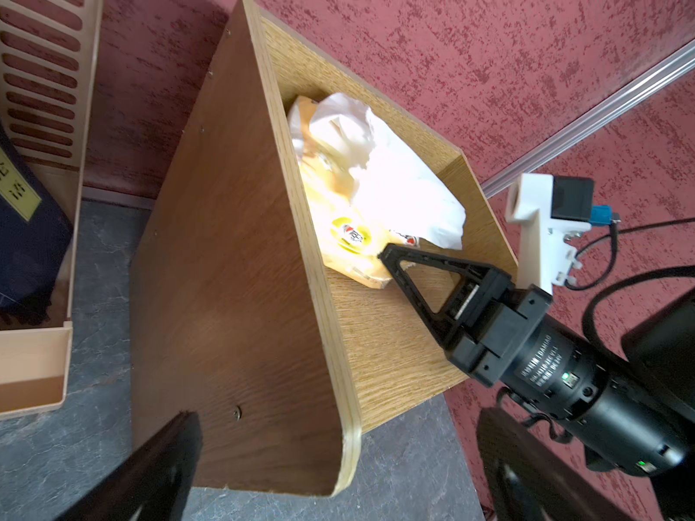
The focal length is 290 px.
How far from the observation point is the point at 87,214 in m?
0.423

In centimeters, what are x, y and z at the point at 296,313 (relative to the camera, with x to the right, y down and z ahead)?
(-2.2, 2.1, 12.4)

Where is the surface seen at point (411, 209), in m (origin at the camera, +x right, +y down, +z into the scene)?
(0.052, -0.040, 0.241)

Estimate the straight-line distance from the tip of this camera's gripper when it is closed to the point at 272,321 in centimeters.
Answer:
5.8

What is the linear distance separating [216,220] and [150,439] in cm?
13.8

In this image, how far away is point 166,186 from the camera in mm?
291

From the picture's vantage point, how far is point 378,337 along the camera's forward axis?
25.3cm

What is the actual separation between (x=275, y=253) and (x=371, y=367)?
0.448 feet

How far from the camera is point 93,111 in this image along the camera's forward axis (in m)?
0.364

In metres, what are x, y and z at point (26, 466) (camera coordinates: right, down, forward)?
(-0.335, 0.200, 0.296)

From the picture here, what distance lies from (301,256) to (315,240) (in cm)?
1.2

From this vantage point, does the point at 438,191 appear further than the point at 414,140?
No

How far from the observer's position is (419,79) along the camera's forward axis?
0.455m

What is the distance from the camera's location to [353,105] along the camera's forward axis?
23.4 cm

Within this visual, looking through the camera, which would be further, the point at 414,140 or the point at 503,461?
the point at 414,140

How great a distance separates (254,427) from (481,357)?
14.3cm

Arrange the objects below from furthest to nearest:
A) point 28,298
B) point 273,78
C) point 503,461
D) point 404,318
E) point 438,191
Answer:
point 28,298
point 404,318
point 438,191
point 273,78
point 503,461

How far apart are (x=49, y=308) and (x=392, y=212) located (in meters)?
0.433

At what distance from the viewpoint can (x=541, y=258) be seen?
0.691 feet

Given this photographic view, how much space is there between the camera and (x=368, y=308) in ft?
0.851

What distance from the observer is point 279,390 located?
0.430 ft

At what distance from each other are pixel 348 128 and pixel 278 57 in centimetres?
7.0

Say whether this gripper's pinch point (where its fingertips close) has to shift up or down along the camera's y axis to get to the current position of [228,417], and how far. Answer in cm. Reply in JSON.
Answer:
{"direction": "down", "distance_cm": 3.5}

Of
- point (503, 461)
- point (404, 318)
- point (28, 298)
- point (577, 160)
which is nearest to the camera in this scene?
point (503, 461)

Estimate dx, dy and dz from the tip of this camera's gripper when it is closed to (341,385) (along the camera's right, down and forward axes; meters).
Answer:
(0.000, -0.006, 0.013)

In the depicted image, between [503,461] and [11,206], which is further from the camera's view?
[11,206]

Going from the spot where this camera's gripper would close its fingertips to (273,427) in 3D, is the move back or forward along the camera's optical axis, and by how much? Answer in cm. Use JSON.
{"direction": "forward", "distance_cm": 3.8}
